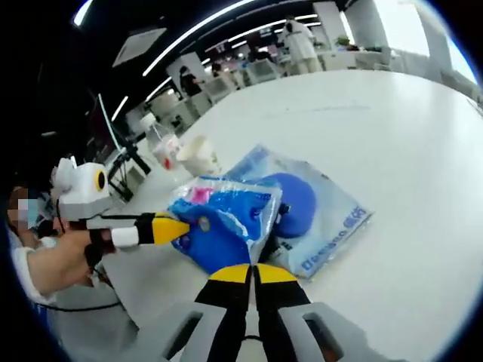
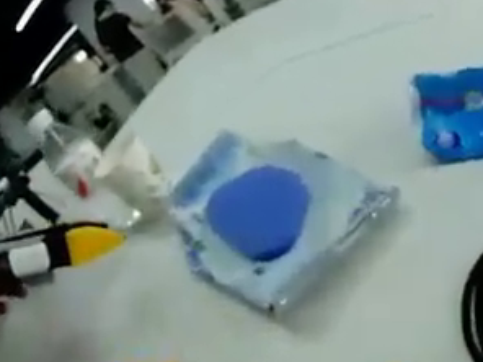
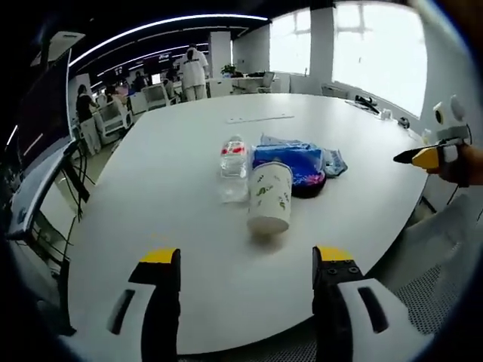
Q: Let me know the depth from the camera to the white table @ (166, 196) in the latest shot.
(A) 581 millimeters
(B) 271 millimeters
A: B
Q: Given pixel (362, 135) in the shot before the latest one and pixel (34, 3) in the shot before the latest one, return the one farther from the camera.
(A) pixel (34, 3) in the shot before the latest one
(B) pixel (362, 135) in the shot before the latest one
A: A
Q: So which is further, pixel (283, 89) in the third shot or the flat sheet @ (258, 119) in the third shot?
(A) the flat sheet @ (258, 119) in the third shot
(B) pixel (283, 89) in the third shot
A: B
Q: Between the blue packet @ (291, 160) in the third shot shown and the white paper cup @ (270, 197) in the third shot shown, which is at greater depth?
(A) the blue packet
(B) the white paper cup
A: A
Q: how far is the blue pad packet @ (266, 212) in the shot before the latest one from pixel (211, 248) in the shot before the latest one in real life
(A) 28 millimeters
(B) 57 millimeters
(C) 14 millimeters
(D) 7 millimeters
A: B
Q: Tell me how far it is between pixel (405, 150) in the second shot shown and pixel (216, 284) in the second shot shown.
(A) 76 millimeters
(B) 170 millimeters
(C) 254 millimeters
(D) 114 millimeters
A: B
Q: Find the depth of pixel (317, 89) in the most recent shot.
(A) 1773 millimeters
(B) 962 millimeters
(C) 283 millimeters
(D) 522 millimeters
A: A
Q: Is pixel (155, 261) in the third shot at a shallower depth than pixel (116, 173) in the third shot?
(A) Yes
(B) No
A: A
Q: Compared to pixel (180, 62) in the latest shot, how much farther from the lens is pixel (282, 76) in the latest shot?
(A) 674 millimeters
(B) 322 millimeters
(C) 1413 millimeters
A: C
